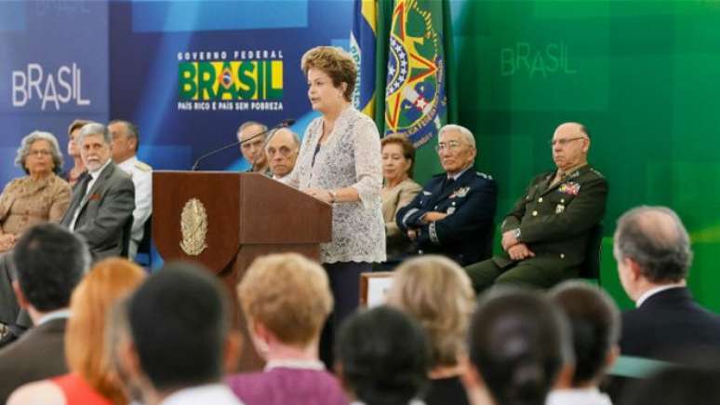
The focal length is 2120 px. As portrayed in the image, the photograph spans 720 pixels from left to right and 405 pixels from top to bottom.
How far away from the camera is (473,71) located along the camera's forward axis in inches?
521

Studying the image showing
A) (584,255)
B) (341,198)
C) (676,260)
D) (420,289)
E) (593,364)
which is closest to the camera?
(593,364)

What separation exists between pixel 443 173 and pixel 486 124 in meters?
0.87

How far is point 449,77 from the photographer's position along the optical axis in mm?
12826

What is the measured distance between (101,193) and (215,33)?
3.91 m

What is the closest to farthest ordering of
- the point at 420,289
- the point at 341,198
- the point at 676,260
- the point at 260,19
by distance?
the point at 420,289
the point at 676,260
the point at 341,198
the point at 260,19

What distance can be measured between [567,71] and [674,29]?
859 millimetres

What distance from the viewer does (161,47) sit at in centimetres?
1530

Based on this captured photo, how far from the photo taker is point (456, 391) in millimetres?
4836

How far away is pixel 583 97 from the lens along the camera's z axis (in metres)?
12.4

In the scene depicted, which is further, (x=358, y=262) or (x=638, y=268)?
(x=358, y=262)

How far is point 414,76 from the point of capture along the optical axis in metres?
12.6

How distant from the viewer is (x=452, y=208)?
11.8m

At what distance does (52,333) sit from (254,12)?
32.9ft

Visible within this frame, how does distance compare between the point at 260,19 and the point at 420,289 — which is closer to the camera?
the point at 420,289

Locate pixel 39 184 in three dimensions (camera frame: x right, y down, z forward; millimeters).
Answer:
(-1909, -105, 12602)

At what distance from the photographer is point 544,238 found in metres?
11.1

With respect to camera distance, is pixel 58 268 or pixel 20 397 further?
pixel 58 268

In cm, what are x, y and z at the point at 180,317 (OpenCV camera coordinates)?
(-25, 16, 300)

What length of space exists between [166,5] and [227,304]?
12.2 m

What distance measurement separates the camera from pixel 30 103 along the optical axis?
52.7 feet

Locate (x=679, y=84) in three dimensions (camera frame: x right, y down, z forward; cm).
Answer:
(179, -66, 1187)

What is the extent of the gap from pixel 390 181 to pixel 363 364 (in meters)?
9.22
